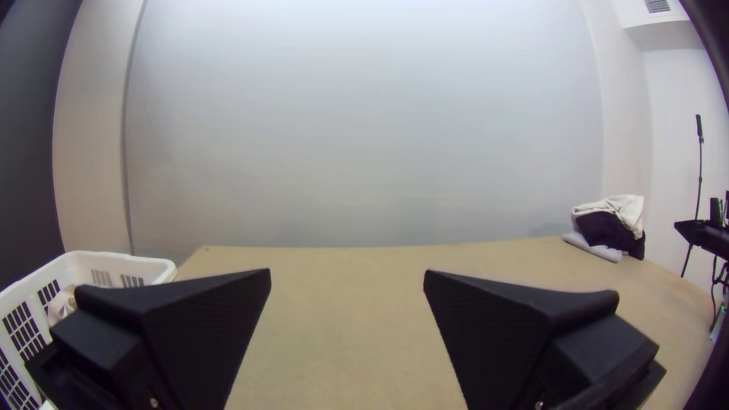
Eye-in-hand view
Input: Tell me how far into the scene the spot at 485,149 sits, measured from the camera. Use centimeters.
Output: Looks like 67.9 centimeters.
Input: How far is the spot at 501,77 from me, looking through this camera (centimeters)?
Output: I'd estimate 62.6 centimeters.
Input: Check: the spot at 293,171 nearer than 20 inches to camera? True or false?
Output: False.
